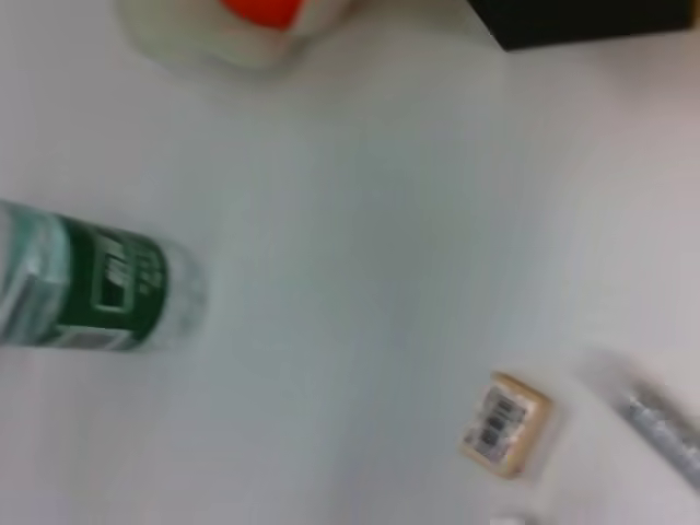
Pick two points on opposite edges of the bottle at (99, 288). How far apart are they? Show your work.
Actual size ≈ 5.6 cm
Opposite edges: (96, 349), (104, 226)
Apparent size = √((104 − 96)² + (349 − 226)²) = 123 px
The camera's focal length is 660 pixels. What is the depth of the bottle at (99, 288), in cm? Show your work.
Depth = focal length × actual size / apparent size = 660 × 5.6 / 123 = 30.0 cm
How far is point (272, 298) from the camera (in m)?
0.317
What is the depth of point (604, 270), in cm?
24.1
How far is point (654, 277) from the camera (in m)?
0.233
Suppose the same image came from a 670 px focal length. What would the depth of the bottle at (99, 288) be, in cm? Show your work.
Depth = focal length × actual size / apparent size = 670 × 5.6 / 123 = 30.5 cm
